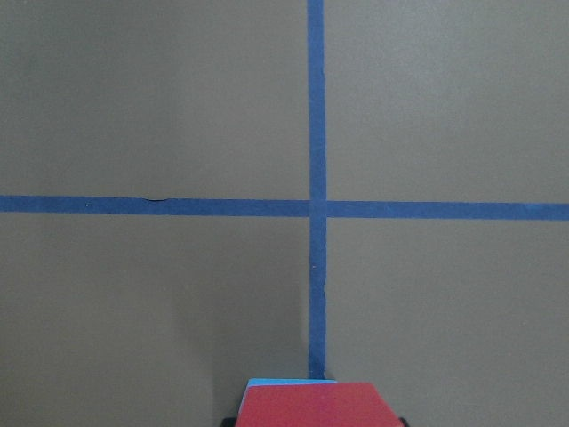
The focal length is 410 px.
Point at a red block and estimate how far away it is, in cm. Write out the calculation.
Position in the image: (342, 404)
Edge pixels: (243, 404), (386, 404)
Size in the image = 386 - 243 = 143 px
Actual size ≈ 5.7 cm
Depth = focal length × actual size / size in the image = 410 × 5.7 / 143 = 16.3 cm
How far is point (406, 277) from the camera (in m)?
0.24
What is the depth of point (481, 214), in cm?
24.1
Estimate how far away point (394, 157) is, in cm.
24.4
